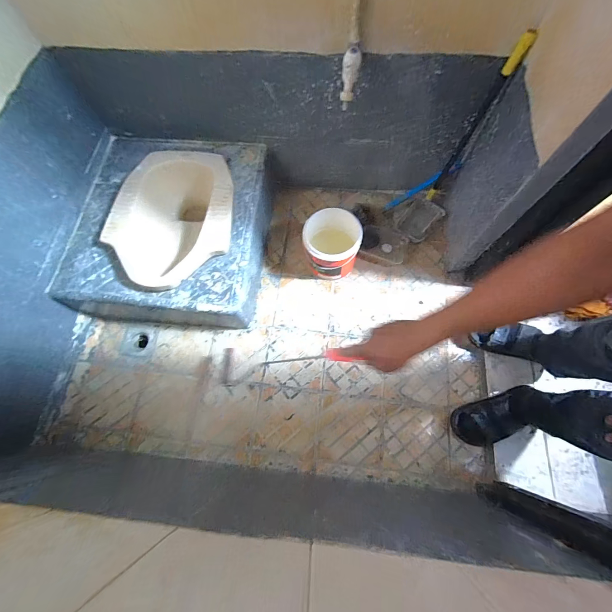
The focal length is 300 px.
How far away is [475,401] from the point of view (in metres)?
0.885

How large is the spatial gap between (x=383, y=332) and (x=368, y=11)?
2.336 feet

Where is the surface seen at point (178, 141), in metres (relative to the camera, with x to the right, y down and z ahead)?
(-0.448, -0.577, 1.042)

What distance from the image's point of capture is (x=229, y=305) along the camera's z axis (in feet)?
2.821

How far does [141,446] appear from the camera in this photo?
0.900 meters

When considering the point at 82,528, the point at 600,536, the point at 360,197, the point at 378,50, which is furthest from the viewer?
the point at 360,197

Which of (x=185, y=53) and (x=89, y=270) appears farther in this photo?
(x=89, y=270)

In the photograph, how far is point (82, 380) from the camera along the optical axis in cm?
97.1

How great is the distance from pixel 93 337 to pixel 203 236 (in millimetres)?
548

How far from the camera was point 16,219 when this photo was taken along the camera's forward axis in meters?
0.790

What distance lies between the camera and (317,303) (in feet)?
3.438

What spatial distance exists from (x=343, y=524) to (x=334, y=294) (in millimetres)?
692

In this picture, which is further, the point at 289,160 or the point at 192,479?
the point at 289,160

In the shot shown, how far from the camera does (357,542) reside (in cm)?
43.2

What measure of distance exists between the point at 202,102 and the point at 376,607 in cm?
119.6

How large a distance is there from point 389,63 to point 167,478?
1.215 meters

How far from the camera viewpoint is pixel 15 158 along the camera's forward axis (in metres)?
0.778

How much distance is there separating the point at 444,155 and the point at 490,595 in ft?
3.492

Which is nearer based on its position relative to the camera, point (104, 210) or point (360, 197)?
point (104, 210)

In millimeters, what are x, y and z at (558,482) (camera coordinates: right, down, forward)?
(680, 476, 801)

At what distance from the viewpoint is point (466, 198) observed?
0.972 m

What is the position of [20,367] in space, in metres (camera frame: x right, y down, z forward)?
(-0.814, 0.175, 0.846)

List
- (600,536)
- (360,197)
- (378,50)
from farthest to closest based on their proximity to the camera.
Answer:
(360,197), (378,50), (600,536)
